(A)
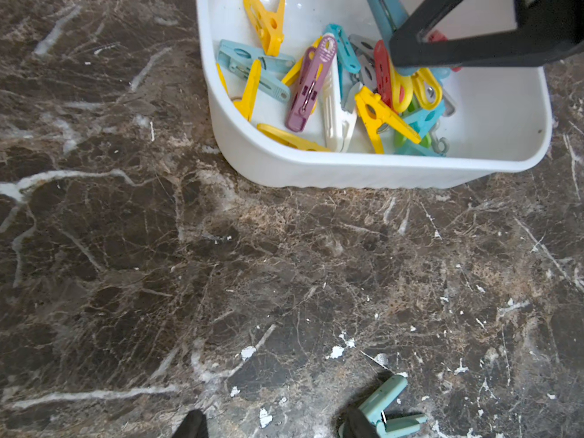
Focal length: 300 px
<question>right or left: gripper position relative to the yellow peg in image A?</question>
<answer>left</answer>
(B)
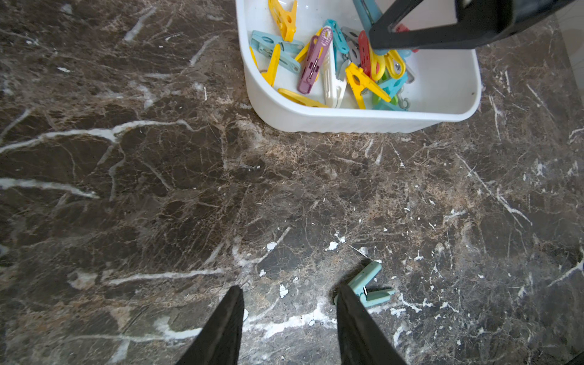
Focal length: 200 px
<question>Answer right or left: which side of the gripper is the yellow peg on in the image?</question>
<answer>right</answer>
